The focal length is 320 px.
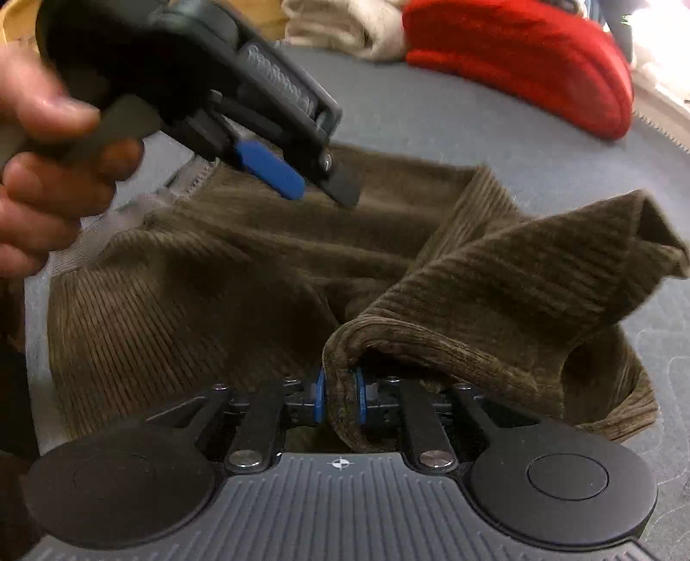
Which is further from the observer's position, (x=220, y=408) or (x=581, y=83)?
(x=581, y=83)

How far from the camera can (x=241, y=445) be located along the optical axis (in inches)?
2.42

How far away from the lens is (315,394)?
0.094m

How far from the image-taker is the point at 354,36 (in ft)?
2.391

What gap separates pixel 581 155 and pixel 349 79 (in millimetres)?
538

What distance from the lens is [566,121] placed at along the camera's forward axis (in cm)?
51.2

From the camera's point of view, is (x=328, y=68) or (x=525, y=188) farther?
(x=328, y=68)

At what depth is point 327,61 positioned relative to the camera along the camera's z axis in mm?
782

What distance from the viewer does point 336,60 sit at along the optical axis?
0.783m

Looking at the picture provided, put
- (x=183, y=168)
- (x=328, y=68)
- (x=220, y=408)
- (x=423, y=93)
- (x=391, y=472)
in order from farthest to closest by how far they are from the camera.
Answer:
1. (x=328, y=68)
2. (x=423, y=93)
3. (x=183, y=168)
4. (x=220, y=408)
5. (x=391, y=472)

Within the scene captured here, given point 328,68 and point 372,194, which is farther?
point 328,68

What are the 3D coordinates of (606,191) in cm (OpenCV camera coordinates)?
(41.1, -15.6, 36.3)

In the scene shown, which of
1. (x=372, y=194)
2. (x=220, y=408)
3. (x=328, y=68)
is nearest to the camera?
(x=220, y=408)

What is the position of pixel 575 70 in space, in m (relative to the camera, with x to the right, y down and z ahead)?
(0.456, -0.435, 0.395)

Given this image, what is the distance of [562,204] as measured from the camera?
1.130ft

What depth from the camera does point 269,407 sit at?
79mm

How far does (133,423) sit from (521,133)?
0.631m

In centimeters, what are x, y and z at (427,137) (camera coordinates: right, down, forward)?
(12.8, -23.9, 45.0)

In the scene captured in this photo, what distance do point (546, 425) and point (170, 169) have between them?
580 millimetres

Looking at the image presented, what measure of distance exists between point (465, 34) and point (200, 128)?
72.6cm

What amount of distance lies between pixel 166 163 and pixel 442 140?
1.541 ft

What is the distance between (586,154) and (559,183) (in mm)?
177

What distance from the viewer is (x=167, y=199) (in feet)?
1.241
